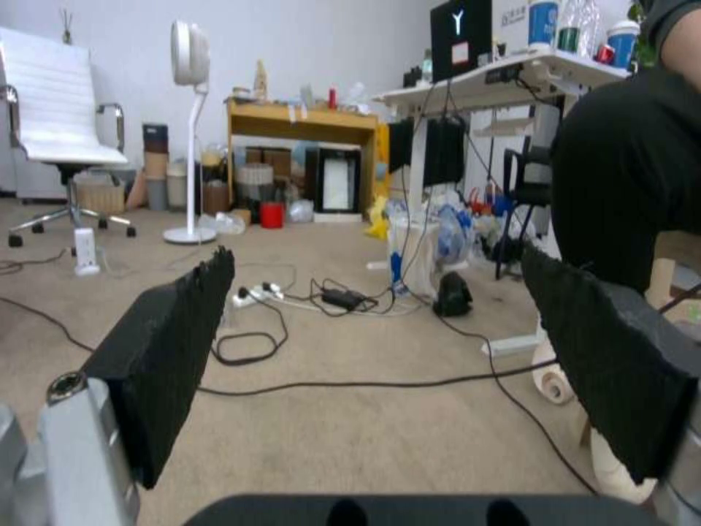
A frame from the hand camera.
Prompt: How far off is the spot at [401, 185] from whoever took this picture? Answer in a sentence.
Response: The camera is 4.34 metres from the spot at [401, 185].

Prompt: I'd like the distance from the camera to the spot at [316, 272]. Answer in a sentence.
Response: Its depth is about 1.99 metres.

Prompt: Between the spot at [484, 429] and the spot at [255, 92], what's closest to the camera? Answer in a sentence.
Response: It's the spot at [484, 429].

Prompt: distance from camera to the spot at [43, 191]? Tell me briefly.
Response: 3.23 metres.

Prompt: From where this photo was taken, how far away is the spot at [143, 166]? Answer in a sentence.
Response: I'd say 3.46 metres.

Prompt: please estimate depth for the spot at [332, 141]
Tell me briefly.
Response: Roughly 3.76 metres from the viewpoint.

